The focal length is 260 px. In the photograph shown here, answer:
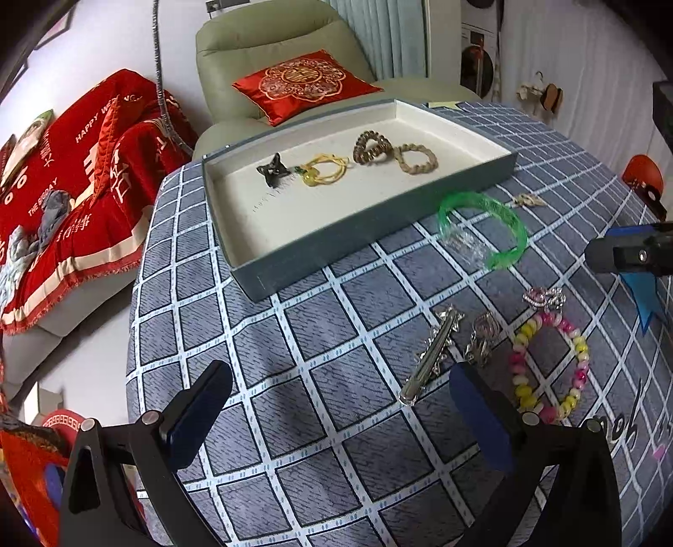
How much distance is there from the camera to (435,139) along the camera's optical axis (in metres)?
0.278

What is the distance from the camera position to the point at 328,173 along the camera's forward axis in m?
0.240

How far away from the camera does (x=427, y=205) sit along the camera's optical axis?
183 millimetres

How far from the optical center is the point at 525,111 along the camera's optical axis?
139.8cm

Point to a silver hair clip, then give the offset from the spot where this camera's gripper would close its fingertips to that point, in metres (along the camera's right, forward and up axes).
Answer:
[433, 354], offset (0.050, -0.002, 0.000)

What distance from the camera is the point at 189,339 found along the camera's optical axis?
155mm

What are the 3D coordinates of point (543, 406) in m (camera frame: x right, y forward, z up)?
(0.112, 0.098, -0.065)

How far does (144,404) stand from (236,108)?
108.3cm

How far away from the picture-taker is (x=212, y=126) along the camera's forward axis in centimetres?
62.8

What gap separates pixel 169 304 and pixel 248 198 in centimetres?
12.6

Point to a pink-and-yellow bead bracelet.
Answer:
[549,365]

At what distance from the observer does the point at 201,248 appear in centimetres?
20.3

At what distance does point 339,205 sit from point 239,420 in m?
0.175

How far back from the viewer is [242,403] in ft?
0.424

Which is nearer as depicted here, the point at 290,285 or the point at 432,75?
the point at 290,285

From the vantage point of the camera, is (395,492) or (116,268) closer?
(395,492)

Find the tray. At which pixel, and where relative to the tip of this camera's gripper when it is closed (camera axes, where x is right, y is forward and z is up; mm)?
(337,240), offset (-1, 31, 64)

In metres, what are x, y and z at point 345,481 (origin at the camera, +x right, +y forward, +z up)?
(0.003, 0.101, -0.094)

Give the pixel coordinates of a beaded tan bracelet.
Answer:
(417, 157)

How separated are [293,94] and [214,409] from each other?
88.9 centimetres

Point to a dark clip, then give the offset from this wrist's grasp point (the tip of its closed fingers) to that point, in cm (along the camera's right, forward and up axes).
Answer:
(273, 169), offset (-6.6, 10.5, 15.3)

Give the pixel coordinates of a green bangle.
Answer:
(483, 227)

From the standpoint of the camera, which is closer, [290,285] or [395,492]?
[395,492]
